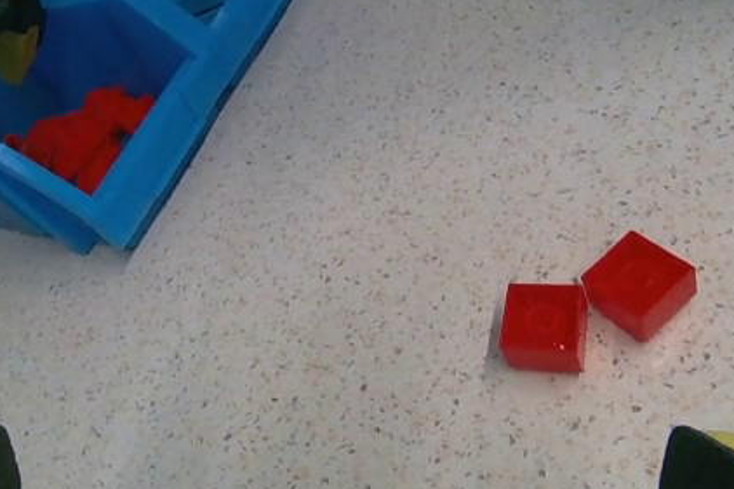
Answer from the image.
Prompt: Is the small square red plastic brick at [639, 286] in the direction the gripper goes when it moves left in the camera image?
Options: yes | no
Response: no

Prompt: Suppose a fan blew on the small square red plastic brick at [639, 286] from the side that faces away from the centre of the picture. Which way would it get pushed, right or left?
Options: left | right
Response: left

